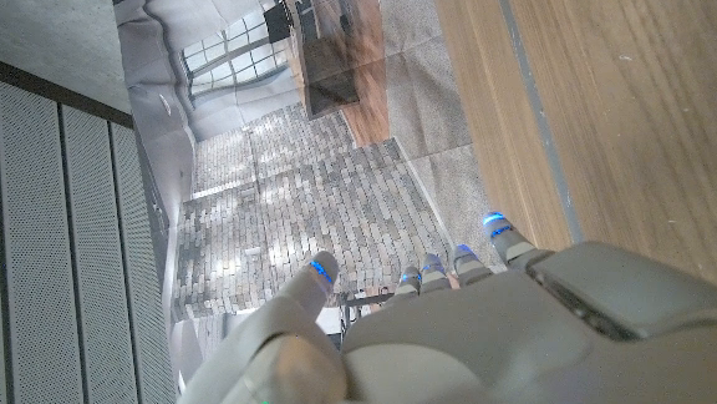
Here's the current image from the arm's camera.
quick check: pixel column 35, row 71 or pixel column 452, row 69 closer to cam?
pixel column 452, row 69
Which of pixel column 616, row 99 and pixel column 244, row 31 is at the greater distance from the camera?
pixel column 244, row 31
What's the z-distance of pixel column 116, row 289 from the camera? (Unit: cm) Number only.
121.7
Distance between pixel column 616, row 99 and pixel column 116, row 289 please
(Unit: cm) Number only.
167.2
Checking: how far is pixel column 393, row 72 from my camera right now? (Unit: cm) Number only.
60.9
Could you estimate how far pixel column 608, row 177 is from the camera? (Unit: cm) Number only.
18.1
How far do you reckon pixel column 35, row 71 is from pixel column 452, row 69? (Unit: cm) Number only.
171.9
